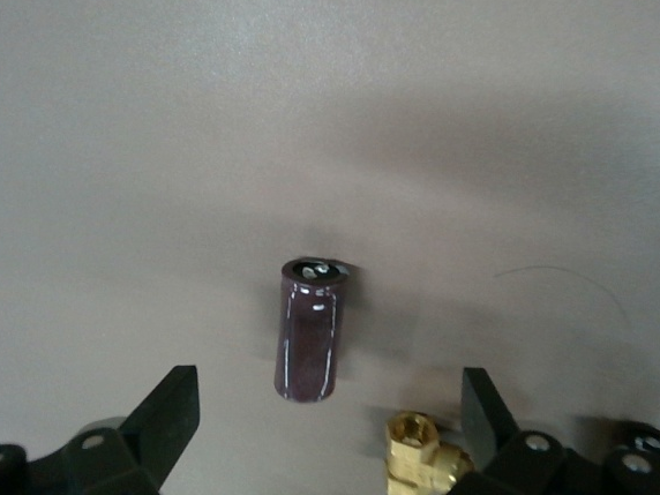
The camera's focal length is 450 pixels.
- Toward the dark capacitor at column 310, row 331, how far does the brass fitting at column 422, row 449 need to go in each camera direction: left/right, up/down, forward/back? In cm, please.
- left: 5.1cm / up: 5.9cm / back: 1.4cm
- Is the dark capacitor too wide to fit between gripper fingers opened all the way to 5cm? Return a boolean.
- false
